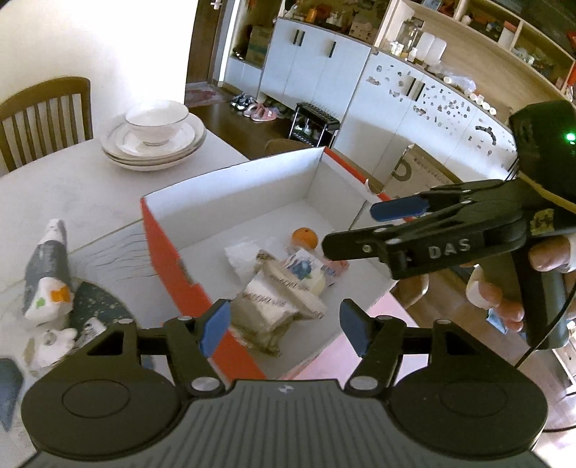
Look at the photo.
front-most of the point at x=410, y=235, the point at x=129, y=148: The point at x=410, y=235.
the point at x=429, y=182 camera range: 1.471 meters.
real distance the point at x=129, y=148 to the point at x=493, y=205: 0.497 meters.
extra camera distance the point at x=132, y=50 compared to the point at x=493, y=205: 0.643 meters.
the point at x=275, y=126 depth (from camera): 2.264 meters.
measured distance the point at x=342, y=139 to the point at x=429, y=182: 0.783 meters.
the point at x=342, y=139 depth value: 1.953 meters.
